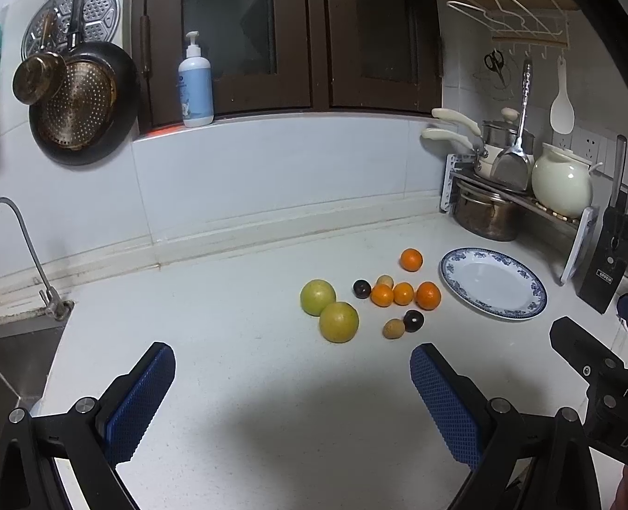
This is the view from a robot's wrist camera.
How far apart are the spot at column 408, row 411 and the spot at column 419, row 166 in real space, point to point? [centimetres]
57.9 cm
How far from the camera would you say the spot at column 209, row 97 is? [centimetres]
42.7 cm
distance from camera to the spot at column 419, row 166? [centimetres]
65.6 cm
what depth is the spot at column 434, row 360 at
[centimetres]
9.2 cm
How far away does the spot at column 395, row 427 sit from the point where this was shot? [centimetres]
23.7 cm
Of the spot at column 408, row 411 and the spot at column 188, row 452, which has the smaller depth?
the spot at column 188, row 452
